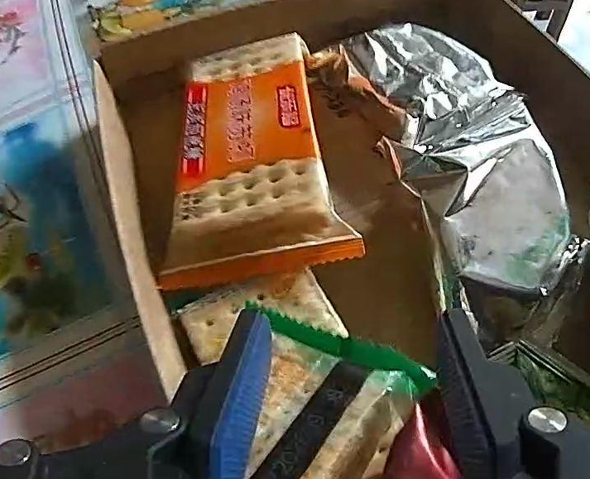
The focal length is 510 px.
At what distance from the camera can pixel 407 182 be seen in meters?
0.179

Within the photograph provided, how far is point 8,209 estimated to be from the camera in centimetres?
21.8

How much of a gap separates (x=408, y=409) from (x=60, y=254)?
16.0cm

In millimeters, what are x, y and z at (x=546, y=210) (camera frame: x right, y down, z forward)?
(92, -9, 170)

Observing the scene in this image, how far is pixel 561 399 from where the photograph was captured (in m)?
0.146

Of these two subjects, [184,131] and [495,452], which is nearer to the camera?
[495,452]

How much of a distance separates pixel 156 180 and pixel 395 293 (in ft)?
0.372

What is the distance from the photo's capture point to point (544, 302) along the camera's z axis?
0.162 metres

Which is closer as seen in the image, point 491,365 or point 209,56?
point 491,365

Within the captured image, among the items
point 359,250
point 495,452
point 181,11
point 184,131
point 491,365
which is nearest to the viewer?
point 495,452

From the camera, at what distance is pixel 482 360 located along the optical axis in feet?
0.315

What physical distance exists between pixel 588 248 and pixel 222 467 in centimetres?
15.2

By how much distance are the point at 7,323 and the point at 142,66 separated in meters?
0.133

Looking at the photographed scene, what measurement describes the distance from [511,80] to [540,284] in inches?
5.15

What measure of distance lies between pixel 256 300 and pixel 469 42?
0.635ft

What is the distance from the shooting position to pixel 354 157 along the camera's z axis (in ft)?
0.719

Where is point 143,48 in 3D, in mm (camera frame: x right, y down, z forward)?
(-73, -88, 221)

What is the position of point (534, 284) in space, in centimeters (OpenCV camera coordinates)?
(8.2, 1.7, 16.2)

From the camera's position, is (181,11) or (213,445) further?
(181,11)

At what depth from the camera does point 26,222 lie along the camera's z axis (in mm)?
215

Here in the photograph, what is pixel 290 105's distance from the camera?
19.7 cm

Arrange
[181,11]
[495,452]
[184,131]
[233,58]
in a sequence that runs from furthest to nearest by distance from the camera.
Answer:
[181,11], [233,58], [184,131], [495,452]

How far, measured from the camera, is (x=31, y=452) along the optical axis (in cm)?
7.2
